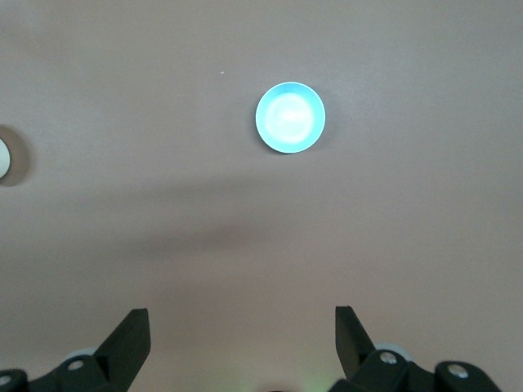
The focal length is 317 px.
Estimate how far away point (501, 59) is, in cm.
55.0
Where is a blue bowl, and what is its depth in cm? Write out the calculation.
Position in the image: (290, 118)
Opposite edges: (290, 81), (290, 154)
Span in the image = 154 - 81 = 73 px
Actual span ≈ 12.7 cm
Distance = focal length × actual span / span in the image = 317 × 12.7 / 73 = 55.1 cm
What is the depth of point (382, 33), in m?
0.552
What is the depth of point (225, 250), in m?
0.644
